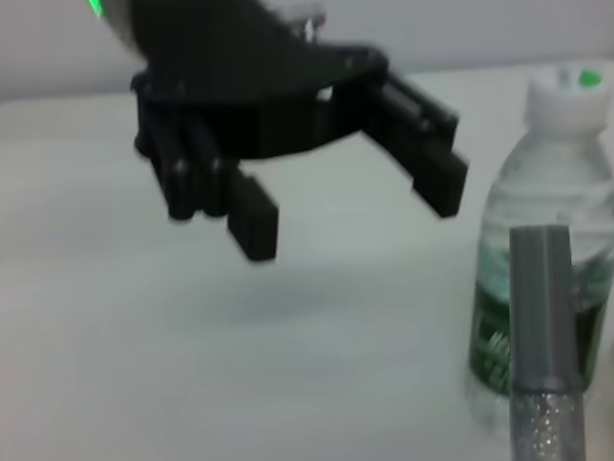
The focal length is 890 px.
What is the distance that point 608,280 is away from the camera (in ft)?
1.243

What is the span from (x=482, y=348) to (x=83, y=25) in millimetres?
513

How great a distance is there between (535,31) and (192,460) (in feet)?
1.915

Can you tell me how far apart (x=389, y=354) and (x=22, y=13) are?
46.9 centimetres

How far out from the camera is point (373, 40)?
2.711 ft

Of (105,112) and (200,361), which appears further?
(105,112)

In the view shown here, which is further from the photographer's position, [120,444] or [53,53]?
[53,53]

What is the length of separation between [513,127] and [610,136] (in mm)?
77

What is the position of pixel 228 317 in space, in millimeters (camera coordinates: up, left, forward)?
(-50, 45, 512)

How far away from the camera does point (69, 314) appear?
517mm

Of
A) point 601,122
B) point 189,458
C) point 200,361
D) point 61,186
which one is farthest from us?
point 61,186

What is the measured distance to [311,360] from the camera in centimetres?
47.9

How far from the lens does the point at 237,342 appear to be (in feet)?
1.614

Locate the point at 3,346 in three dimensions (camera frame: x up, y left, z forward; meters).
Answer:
(-0.063, 0.165, 0.492)

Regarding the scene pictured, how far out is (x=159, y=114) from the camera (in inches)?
12.72

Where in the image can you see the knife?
(542, 420)

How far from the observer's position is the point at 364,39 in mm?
824

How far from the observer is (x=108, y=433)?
43.3 centimetres
